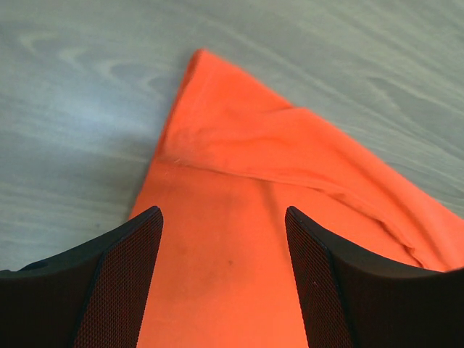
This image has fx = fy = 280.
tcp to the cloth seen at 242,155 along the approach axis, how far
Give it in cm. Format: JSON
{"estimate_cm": 7.6}

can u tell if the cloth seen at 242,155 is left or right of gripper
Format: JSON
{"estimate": "right"}

